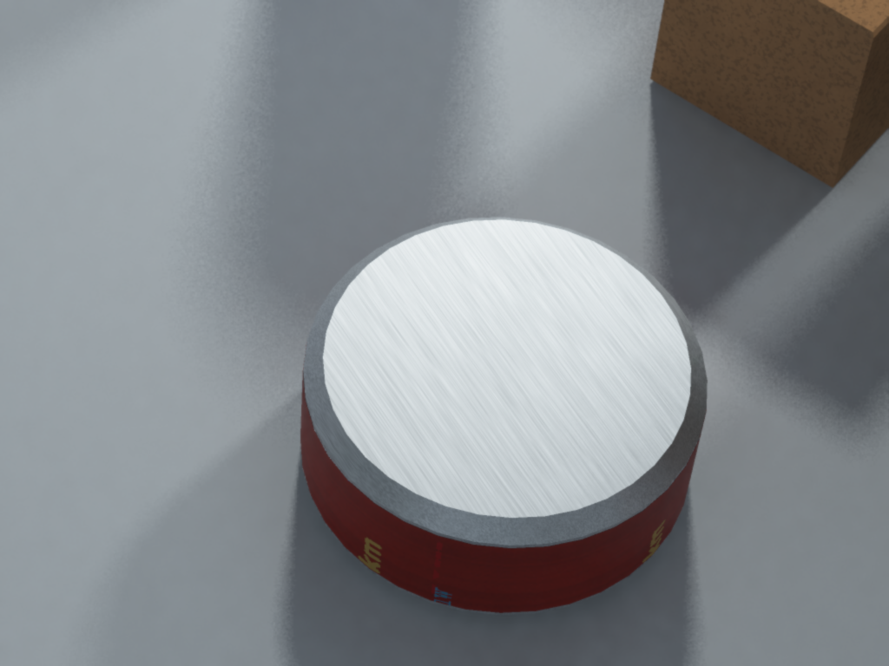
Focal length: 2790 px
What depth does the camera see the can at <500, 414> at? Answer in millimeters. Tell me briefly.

I'd estimate 574 millimeters.

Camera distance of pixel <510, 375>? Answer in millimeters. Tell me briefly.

Around 580 millimeters.

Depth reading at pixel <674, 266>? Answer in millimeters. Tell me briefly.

Somewhere near 645 millimeters.

